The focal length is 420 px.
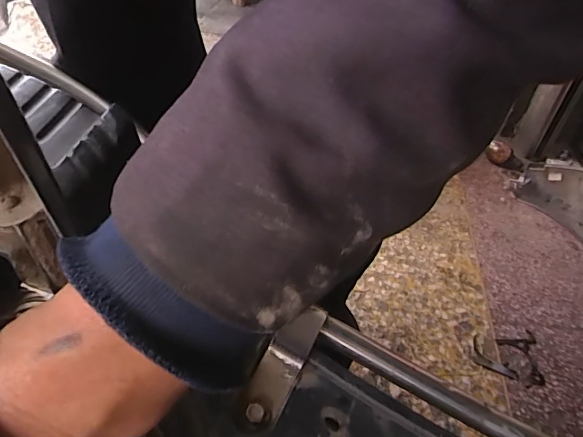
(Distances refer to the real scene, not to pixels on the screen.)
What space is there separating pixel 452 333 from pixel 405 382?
0.43 metres

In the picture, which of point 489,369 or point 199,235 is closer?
point 199,235

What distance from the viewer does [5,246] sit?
182mm

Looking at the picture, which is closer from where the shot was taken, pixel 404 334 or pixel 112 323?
pixel 112 323

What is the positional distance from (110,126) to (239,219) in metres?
0.21

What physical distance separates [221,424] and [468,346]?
54.3cm

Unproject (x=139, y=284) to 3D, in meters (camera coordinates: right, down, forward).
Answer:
(-0.041, 0.018, 0.114)

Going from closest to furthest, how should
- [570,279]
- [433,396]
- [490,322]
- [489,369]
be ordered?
[433,396] < [489,369] < [490,322] < [570,279]

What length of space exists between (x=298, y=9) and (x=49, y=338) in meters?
0.12

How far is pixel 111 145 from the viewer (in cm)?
27.5

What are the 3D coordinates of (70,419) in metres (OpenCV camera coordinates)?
(-0.060, 0.055, 0.115)

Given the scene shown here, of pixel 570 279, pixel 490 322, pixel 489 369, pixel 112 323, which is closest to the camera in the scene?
pixel 112 323

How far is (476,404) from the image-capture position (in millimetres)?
283

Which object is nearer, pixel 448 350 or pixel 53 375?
pixel 53 375

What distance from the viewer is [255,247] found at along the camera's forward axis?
4.56 inches

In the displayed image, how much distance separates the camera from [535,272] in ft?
2.57

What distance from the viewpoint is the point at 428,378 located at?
0.938 feet

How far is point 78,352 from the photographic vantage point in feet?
0.36

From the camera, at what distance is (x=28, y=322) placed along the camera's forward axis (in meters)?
0.12

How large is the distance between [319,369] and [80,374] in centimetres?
18.2

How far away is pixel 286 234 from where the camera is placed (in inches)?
4.56

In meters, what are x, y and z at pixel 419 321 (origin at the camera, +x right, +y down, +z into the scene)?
(0.208, 0.168, 0.689)

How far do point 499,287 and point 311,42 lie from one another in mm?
759
